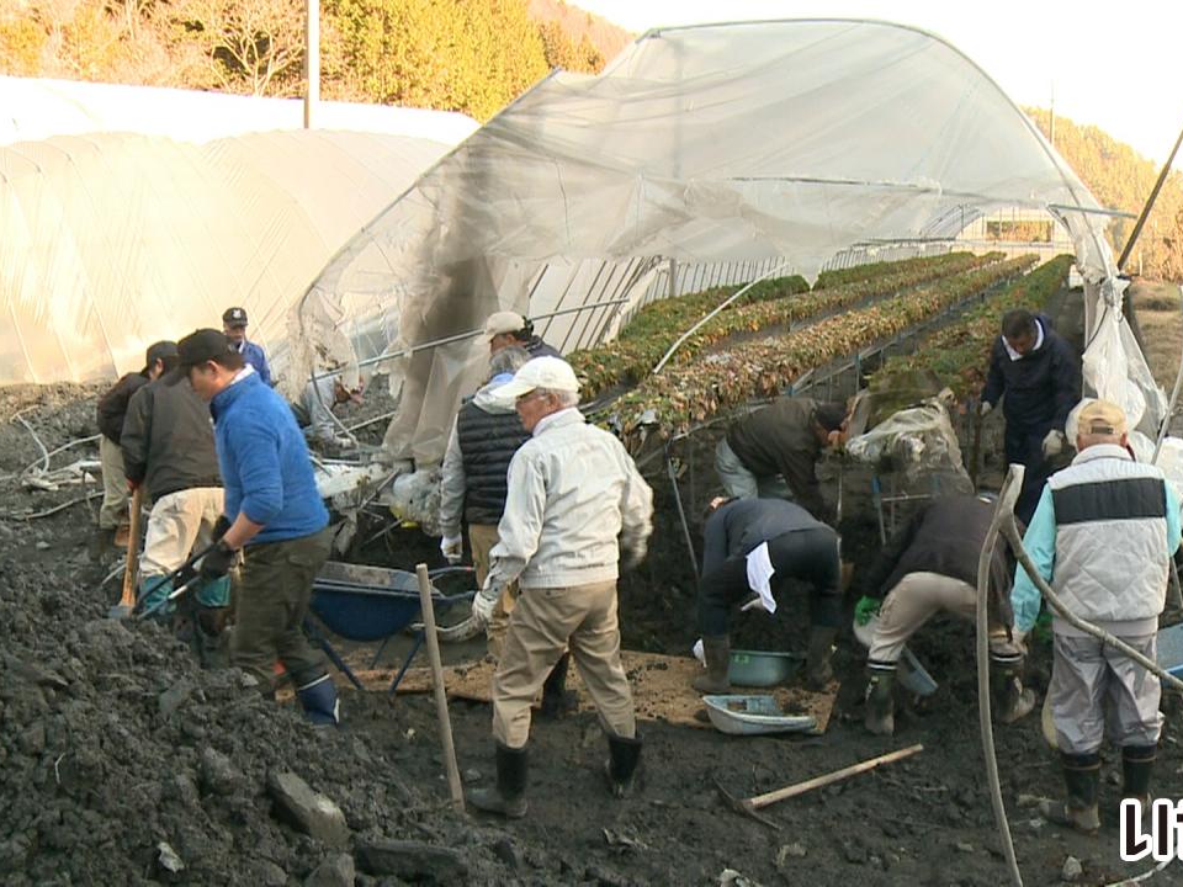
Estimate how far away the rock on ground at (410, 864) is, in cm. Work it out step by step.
Edge pixels: (353, 849), (468, 874)
Physical size ≈ 35.6 cm
Size in pixels = √((468 − 353)² + (874 − 849)²) = 118 px
Focal length ≈ 1230 px
Depth = focal length × physical size ÷ size in pixels = 1230 × 35.6 ÷ 118 = 371.1 cm
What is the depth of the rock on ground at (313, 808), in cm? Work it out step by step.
Edge pixels: (267, 782), (347, 840)
Physical size ≈ 30.5 cm
Size in pixels = √((347 − 267)² + (840 − 782)²) = 99 px
Depth = focal length × physical size ÷ size in pixels = 1230 × 30.5 ÷ 99 = 378.9 cm
